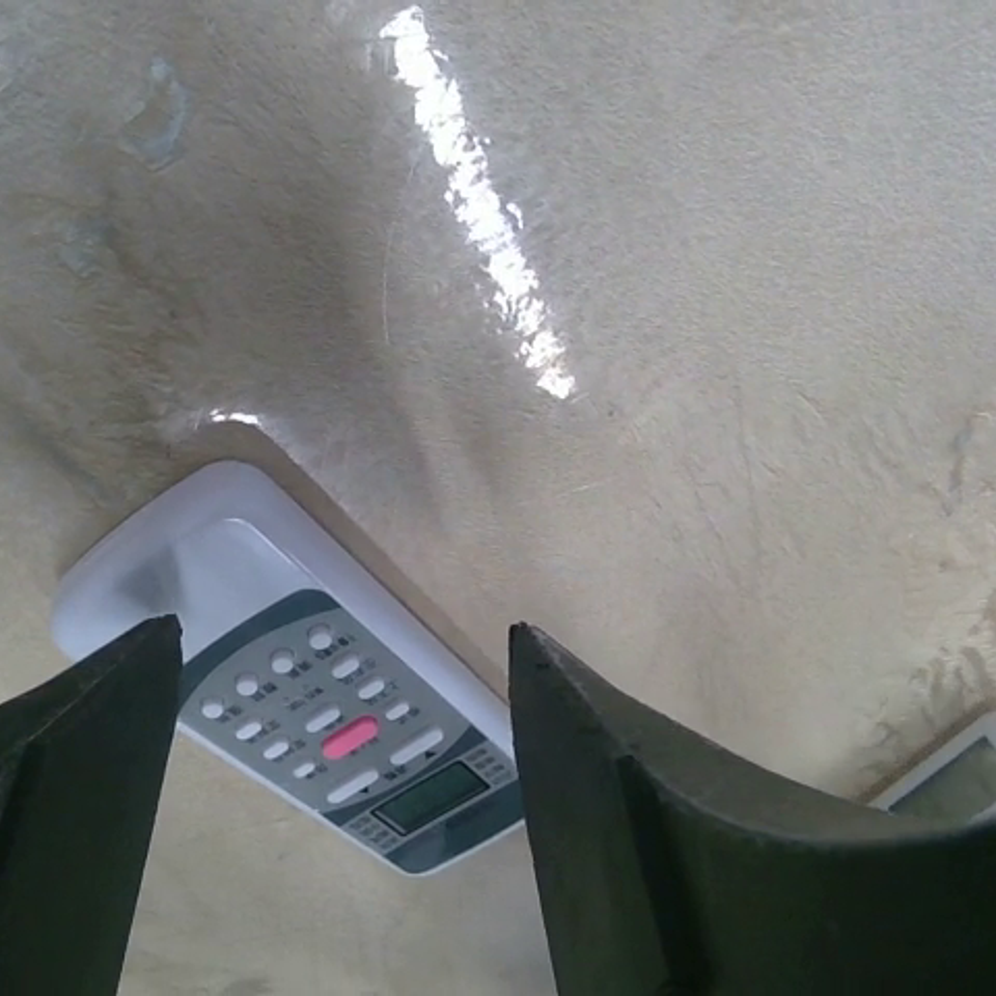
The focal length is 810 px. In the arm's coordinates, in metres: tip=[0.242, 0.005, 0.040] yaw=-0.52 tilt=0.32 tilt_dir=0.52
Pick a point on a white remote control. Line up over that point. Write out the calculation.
White remote control: at (316, 683)
Going straight down, the gripper lands at: (333, 591)
Error right in the picture ≈ -0.004 m
Error up in the picture ≈ -0.024 m
Picture right, in the arm's axes = (cos(yaw), sin(yaw)) = (cos(-0.52), sin(-0.52)) = (0.868, -0.497)
Picture up, in the arm's axes = (-sin(yaw), cos(yaw)) = (0.497, 0.868)
Move = error right × picture right + error up × picture up = -0.004 × (0.868, -0.497) + (-0.024) × (0.497, 0.868) = (-0.015, -0.019) m
Goal = tip + move = (0.242, 0.005) + (-0.015, -0.019) = (0.227, -0.014) m
Distance to move = √((-0.015)² + (-0.019)²) = 0.024 m
Lined up before moving (within 0.02 m)? 0.024 ≥ 0.02, so no
